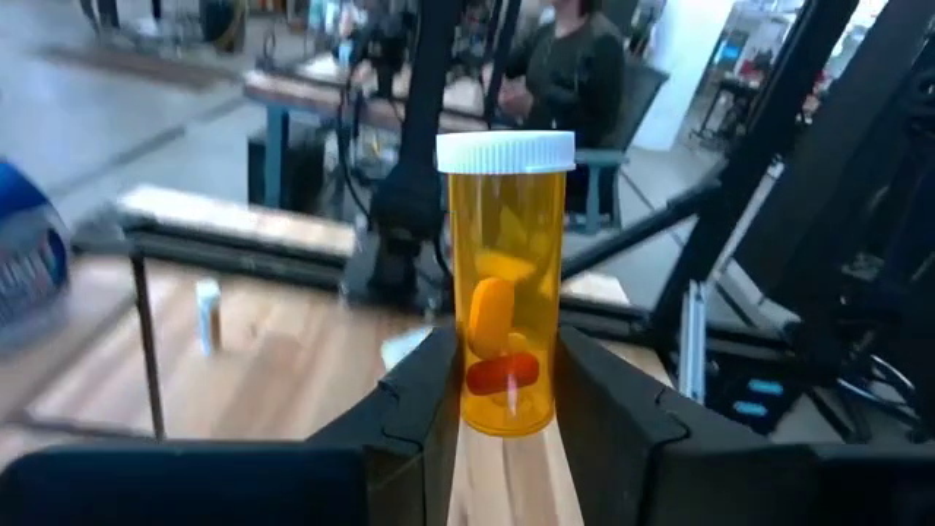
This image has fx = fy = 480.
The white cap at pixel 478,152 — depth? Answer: 8.7 centimeters
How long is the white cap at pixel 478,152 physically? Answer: 2.7 centimeters
